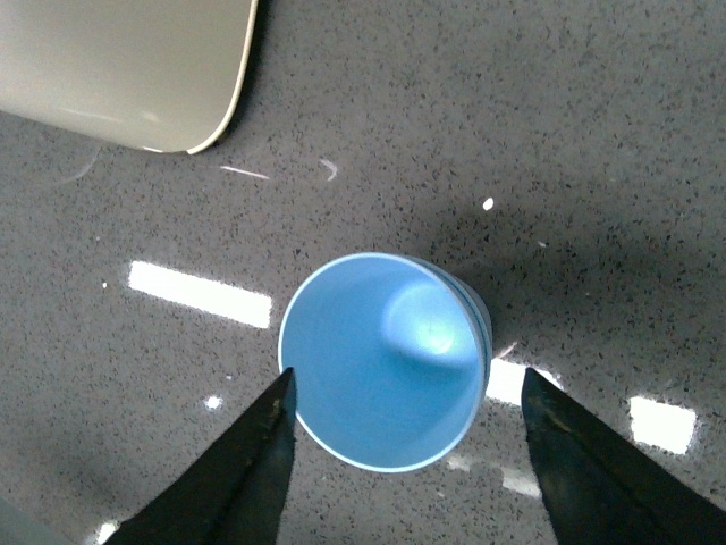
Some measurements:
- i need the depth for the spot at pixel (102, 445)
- 36.9 cm
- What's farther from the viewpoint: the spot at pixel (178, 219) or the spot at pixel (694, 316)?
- the spot at pixel (178, 219)
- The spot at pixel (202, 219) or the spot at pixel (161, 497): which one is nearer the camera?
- the spot at pixel (161, 497)
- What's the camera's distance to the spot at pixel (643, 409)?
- 21.1 cm
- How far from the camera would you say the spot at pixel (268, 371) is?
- 29.8 cm
